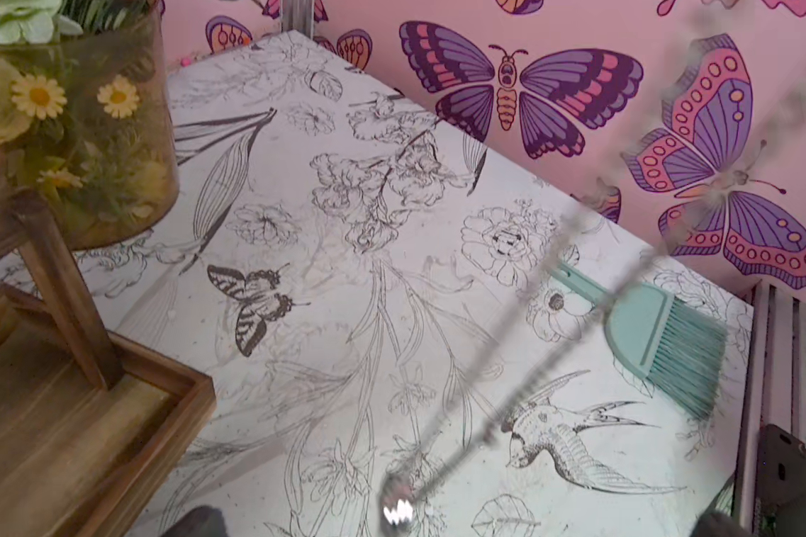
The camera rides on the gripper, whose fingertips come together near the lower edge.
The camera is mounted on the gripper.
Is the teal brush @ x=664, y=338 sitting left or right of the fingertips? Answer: right
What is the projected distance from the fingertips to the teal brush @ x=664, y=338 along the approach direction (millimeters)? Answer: 330 millimeters
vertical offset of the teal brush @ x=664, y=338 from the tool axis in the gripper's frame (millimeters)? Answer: down by 186 millimeters
